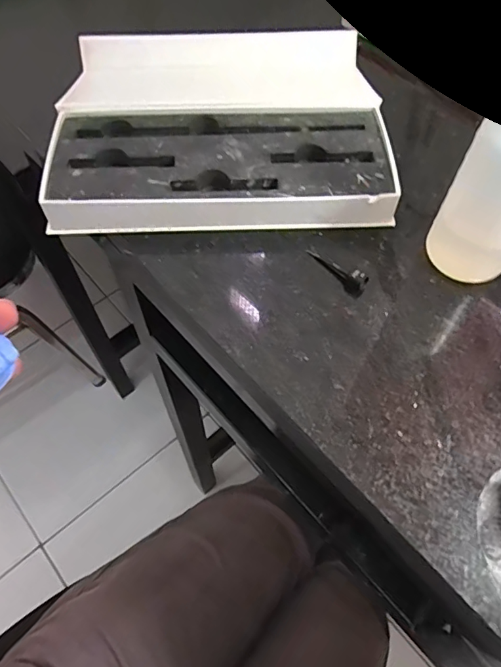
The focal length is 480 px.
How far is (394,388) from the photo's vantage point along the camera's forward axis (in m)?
0.247

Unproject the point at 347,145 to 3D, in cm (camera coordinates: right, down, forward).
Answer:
(6.2, -12.0, 30.5)

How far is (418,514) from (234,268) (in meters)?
0.163

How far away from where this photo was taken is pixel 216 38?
0.373 metres

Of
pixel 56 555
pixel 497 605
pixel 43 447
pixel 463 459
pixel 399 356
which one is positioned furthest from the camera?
pixel 43 447

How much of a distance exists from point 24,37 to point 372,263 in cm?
70.7

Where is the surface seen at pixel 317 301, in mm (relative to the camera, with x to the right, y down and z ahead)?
(38, -18, 274)

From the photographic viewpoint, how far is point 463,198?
252 mm

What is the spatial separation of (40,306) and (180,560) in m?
0.781

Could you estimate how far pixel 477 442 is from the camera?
233mm

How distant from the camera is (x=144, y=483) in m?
0.998

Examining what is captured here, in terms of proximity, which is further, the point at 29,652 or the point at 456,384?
the point at 29,652

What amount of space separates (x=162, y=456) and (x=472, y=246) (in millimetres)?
864

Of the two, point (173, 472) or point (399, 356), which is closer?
point (399, 356)

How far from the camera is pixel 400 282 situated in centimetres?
28.1

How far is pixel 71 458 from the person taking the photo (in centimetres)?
101.2

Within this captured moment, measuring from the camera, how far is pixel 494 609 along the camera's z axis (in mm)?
197

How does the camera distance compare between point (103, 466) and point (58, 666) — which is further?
point (103, 466)

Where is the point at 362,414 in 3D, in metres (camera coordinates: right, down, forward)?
(0.056, 0.041, 0.241)

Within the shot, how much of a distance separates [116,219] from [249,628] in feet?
1.335

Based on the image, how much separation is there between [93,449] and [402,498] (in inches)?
35.97

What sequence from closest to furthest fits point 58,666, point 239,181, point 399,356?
point 399,356, point 239,181, point 58,666

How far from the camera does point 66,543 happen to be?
0.937 meters
